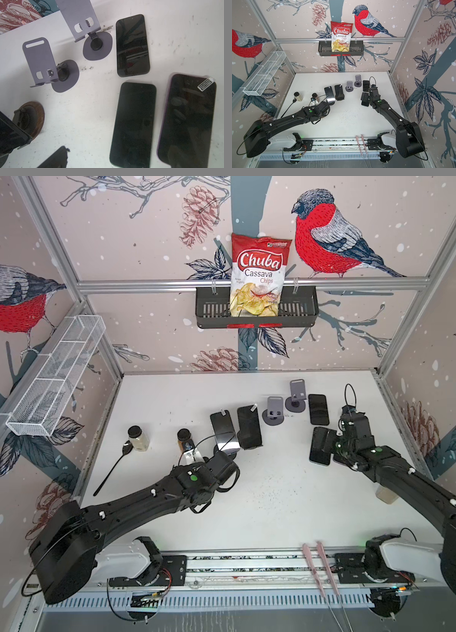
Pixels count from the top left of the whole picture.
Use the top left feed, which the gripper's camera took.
1. L/R offset to the black phone at (133, 127) from the tips?
right 28 millimetres
2. Camera distance of the wooden-footed stand at (39, 116)?
247 millimetres
3. What's the horizontal offset of the purple-edged phone at (188, 116) from the tool tip in this view?
right 119 millimetres
4. Which direction, left or right, aligns the end effector with the wooden-footed stand at (39, 116)?
left
